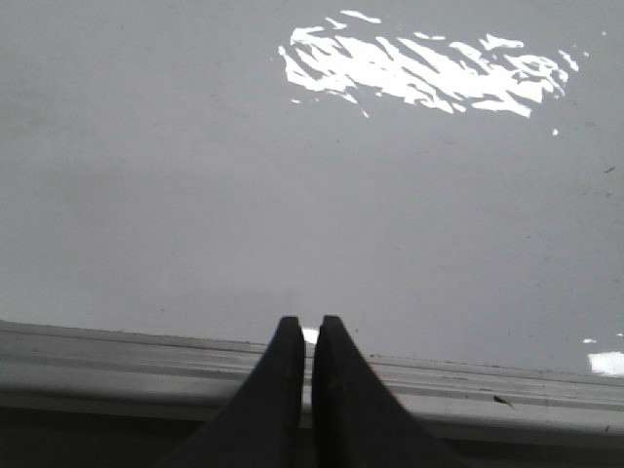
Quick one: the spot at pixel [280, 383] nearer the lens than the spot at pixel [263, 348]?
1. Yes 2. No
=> 1.
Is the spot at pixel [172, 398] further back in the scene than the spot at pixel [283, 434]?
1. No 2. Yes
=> 2.
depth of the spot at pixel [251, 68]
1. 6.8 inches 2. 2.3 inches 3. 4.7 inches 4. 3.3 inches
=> 1.
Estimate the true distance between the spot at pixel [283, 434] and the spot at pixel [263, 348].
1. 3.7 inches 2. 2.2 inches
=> 1.
